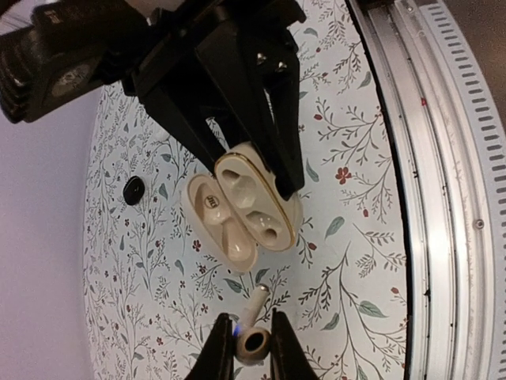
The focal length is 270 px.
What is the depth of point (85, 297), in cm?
56.7
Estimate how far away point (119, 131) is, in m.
0.577
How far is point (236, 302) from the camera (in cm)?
33.0
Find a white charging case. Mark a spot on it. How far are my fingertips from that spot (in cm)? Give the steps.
Where the fingertips would meet: at (251, 323), depth ≈ 9.4 cm
White charging case: at (236, 210), depth ≈ 12.4 cm
Forward = object depth - fingertip depth = 12.4 - 9.4 = 3.0 cm
Right of the fingertips ≈ -0.7 cm
Down from the fingertips ≈ -4.1 cm
Total distance = √(forward² + right² + down²) = √(3.0² + (-0.7)² + (-4.1)²) = 5.1 cm
